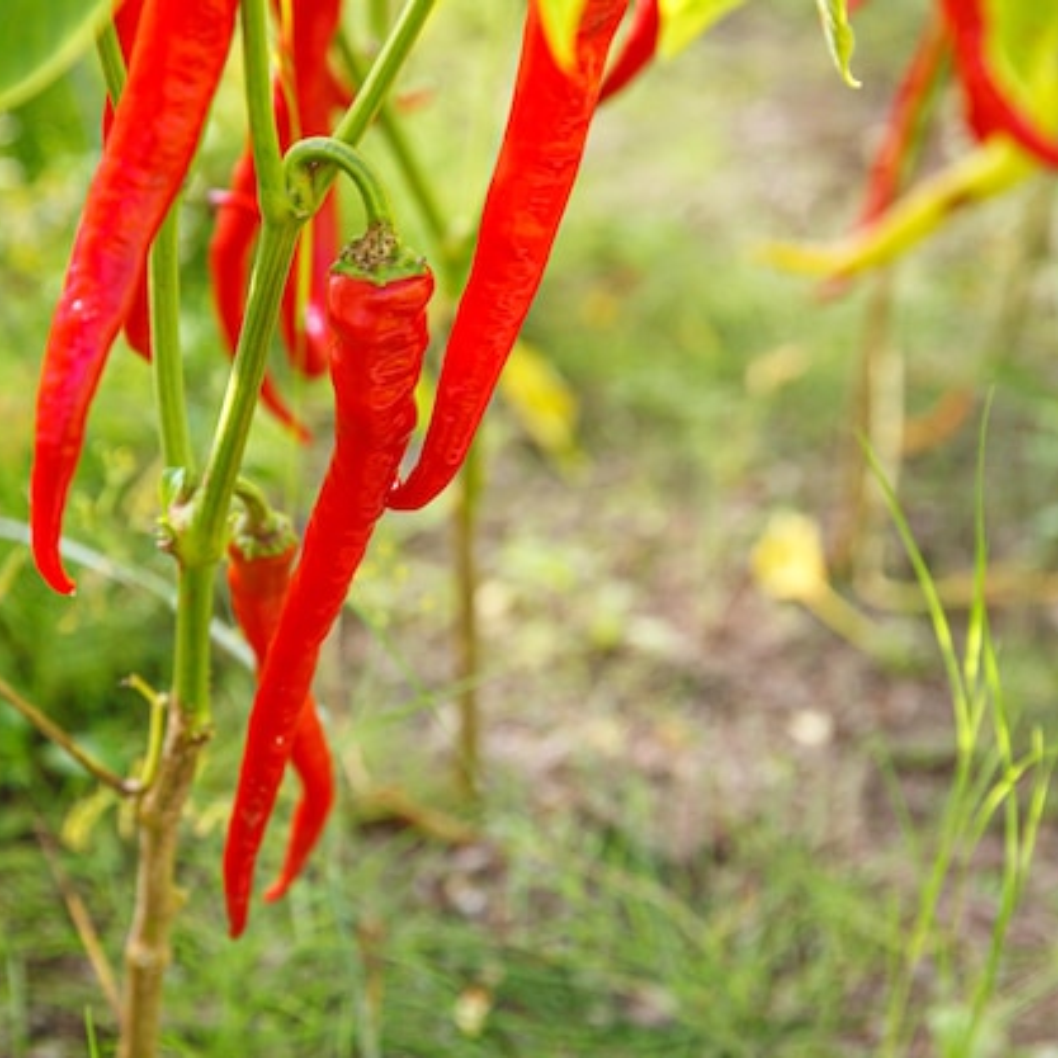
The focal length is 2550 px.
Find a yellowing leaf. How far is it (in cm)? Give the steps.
Pixel: (912, 214)
Opposite edges: (777, 267), (1026, 156)
Size in pixels = √((1026 − 777)² + (267 − 156)²) = 273 px
Actual size ≈ 8.6 cm
Distance = focal length × actual size ÷ size in pixels = 2550 × 8.6 ÷ 273 = 80.3 cm
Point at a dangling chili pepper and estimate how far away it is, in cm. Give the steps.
Pixel: (336, 521)
Opposite edges: (229, 927), (397, 242)
Size in pixels = √((397 − 229)² + (927 − 242)²) = 705 px
Actual size ≈ 13.0 cm
Distance = focal length × actual size ÷ size in pixels = 2550 × 13.0 ÷ 705 = 47.0 cm
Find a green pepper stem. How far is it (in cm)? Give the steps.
Pixel: (242, 391)
Opposite edges: (199, 561), (285, 219)
Size in pixels = √((285 − 199)² + (561 − 219)²) = 353 px
Actual size ≈ 6.5 cm
Distance = focal length × actual size ÷ size in pixels = 2550 × 6.5 ÷ 353 = 47.0 cm
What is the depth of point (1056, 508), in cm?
95.6
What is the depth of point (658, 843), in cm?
77.7
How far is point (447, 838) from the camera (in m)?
0.77
